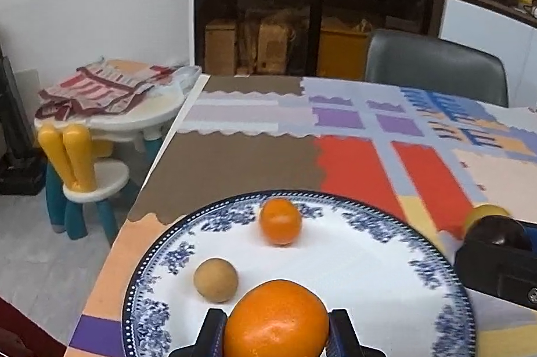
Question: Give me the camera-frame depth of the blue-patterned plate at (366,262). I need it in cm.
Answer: 25.1

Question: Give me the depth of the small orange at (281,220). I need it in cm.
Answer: 25.0

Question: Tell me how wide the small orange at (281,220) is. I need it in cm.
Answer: 3.3

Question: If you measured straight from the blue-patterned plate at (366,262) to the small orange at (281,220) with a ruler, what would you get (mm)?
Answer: 68

